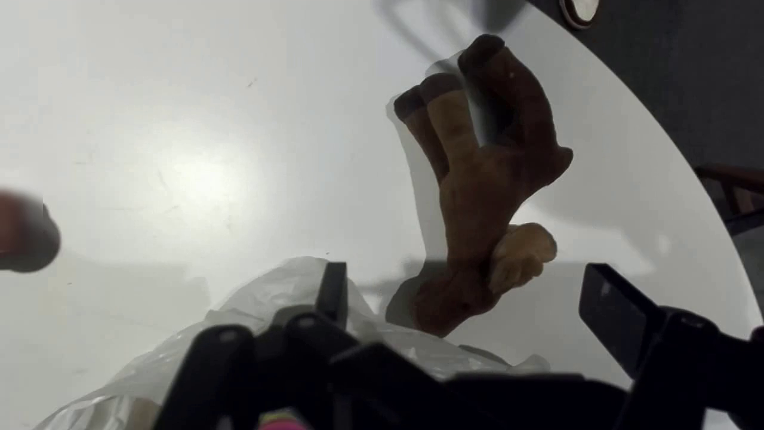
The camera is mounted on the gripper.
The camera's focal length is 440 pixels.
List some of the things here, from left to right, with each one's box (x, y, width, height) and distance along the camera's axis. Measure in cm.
brown plush toy: [394, 35, 179, 301]; 30.9 cm
brown wooden chair: [695, 164, 69, 72]; 94.8 cm

